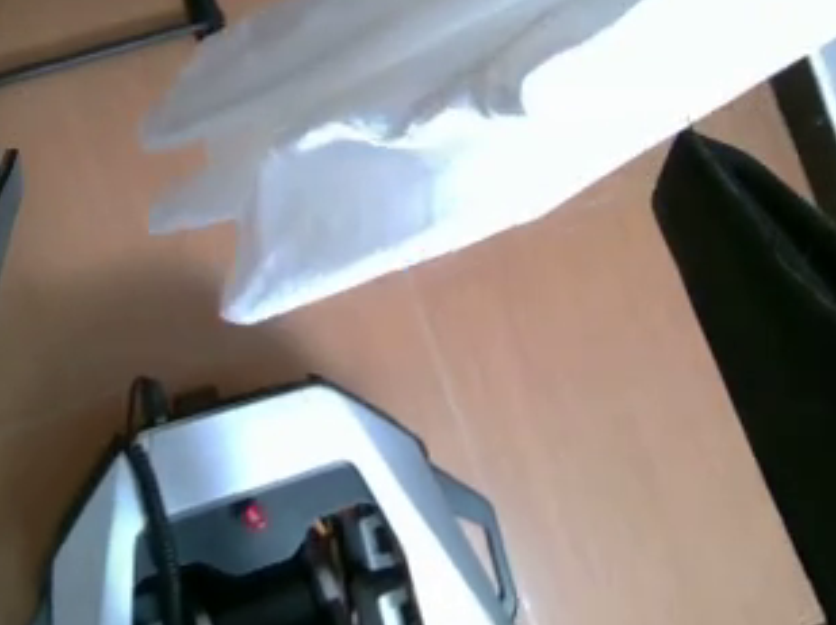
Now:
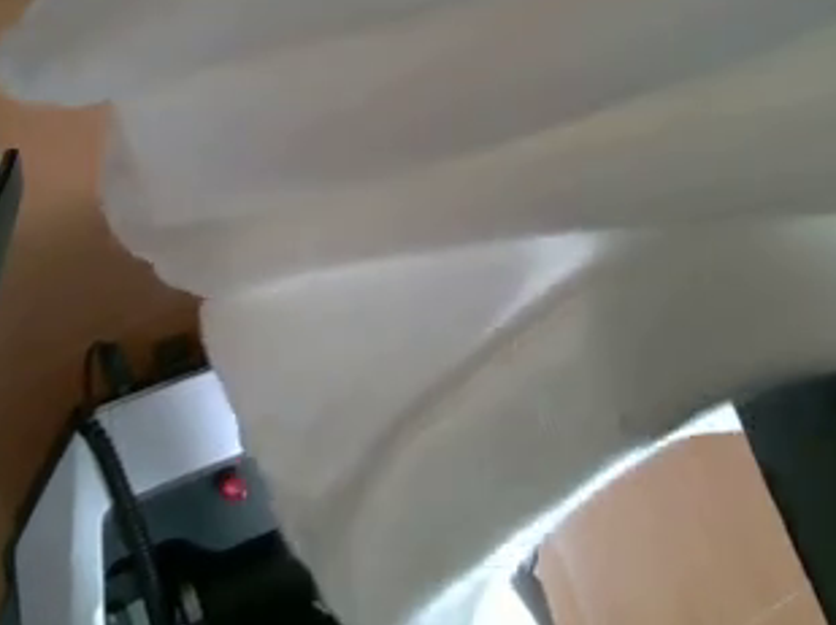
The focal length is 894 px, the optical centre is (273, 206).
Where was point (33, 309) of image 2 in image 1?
[68, 358]
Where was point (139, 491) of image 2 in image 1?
[171, 511]
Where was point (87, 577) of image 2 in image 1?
[117, 593]
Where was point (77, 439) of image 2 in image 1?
[120, 460]
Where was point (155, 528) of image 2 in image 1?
[182, 549]
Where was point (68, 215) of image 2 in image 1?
[107, 275]
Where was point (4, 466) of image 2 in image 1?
[28, 503]
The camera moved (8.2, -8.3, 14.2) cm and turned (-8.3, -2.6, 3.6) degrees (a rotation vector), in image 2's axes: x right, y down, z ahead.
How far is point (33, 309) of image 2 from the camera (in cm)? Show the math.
Same point in image 1: (68, 358)
Lens distortion: small
Corrected for the turn = (68, 358) rotated by (8.3, 2.6, -3.6) degrees = (119, 237)
Shift in x = 119 − 33 = 86 px
Pixels from centre = 119 − 273 = -154 px
Depth = (focal length × move right − pixels from centre × move ahead) ÷ shift = (894 × 8.2 − (-154) × 14.2) ÷ 86 = (7330.8 − (-2186.8)) ÷ 86 = 9517.6 ÷ 86 = 110.7 cm
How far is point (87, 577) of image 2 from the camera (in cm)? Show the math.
Same point in image 1: (117, 593)
Lens distortion: small
Corrected for the turn = (117, 593) rotated by (8.3, 2.6, -3.6) degrees = (184, 453)
Shift in y = 453 − 577 = -124 px
Pixels from centre = 453 − 206 = 247 px
Depth = (focal length × move down − pixels from centre × move ahead) ÷ shift = (894 × (-8.3) − 247 × 14.2) ÷ (-124) = (-7420.2 − 3507.4) ÷ (-124) = -10927.6 ÷ (-124) = 88.1 cm
